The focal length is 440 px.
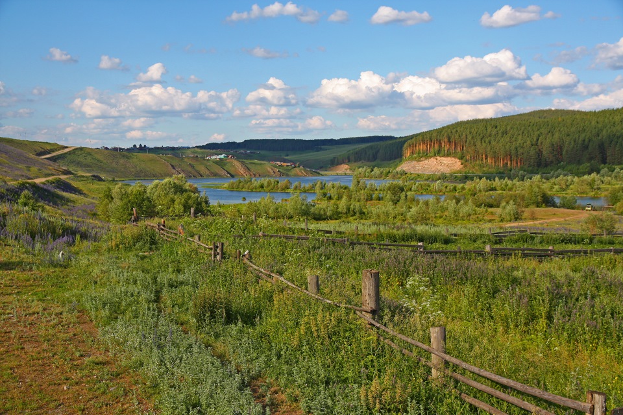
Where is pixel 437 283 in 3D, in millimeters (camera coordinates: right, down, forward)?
(3453, 2097, 12023)

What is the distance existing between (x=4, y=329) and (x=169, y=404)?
17.8ft

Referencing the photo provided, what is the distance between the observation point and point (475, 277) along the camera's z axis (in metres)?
11.8

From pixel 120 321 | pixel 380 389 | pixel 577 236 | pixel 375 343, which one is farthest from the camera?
pixel 577 236

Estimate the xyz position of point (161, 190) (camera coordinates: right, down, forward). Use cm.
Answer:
(-1308, -150, 3822)

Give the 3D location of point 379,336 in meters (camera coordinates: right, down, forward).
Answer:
(1.05, 2.00, 6.80)

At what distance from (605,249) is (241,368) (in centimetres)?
2072

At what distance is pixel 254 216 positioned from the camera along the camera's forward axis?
80.6ft

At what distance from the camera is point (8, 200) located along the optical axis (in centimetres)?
2223

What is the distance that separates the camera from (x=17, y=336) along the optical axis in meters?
8.81

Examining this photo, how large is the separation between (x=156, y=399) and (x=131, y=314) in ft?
12.8

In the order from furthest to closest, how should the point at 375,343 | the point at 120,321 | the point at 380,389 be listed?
the point at 120,321, the point at 375,343, the point at 380,389

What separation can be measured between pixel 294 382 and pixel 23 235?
49.9 feet

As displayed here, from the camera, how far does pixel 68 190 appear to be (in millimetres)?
46062

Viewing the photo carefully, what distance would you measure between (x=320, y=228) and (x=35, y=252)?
20.4m

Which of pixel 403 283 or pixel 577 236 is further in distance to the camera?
pixel 577 236

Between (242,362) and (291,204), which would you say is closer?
(242,362)

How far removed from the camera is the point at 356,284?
10.6 metres

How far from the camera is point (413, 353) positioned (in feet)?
20.4

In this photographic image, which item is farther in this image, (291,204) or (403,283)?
(291,204)

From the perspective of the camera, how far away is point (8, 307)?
10461 millimetres

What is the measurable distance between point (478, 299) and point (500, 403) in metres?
5.55

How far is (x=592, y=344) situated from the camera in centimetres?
791
